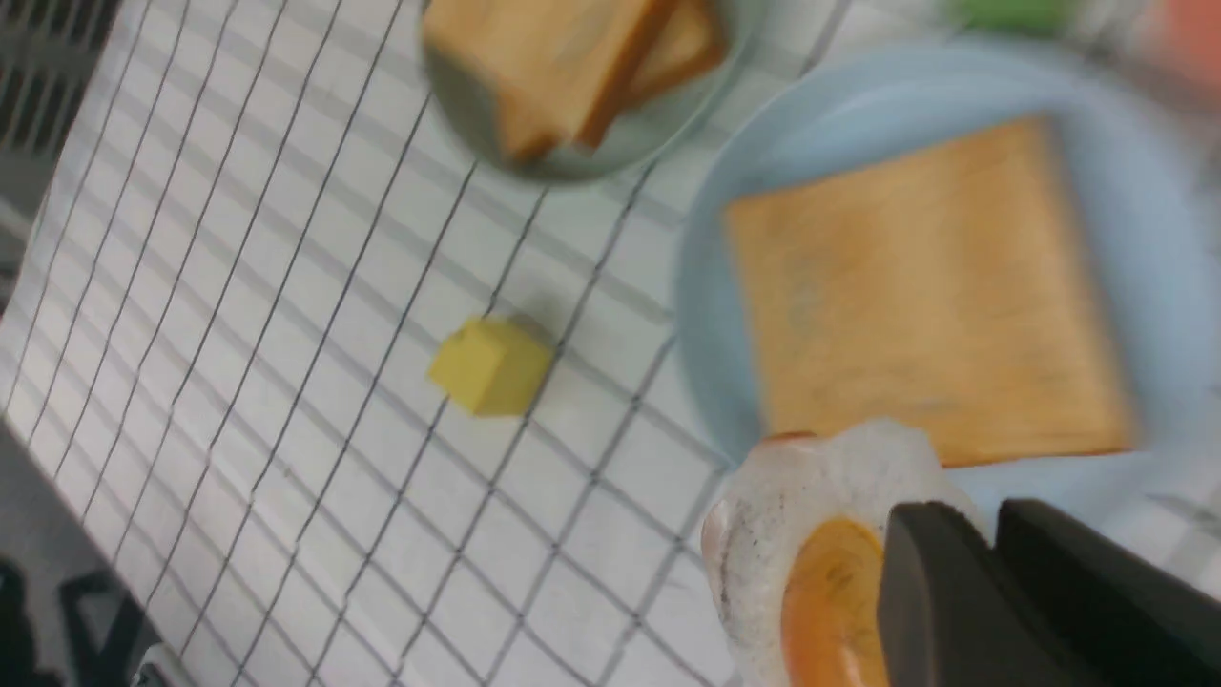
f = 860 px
Q: Edge to edge, how wide is the yellow block at <489, 364>? [inches] A rough figure will do. Tell me briefly.
A: Approximately 2 inches.
Q: What is the distance between the camera and the egg? [inches] A rough figure will do. Answer in a sentence.
A: I'd say 6 inches.
